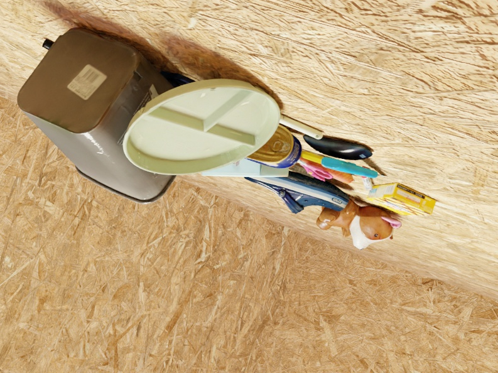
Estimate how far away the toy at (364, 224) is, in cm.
142.5
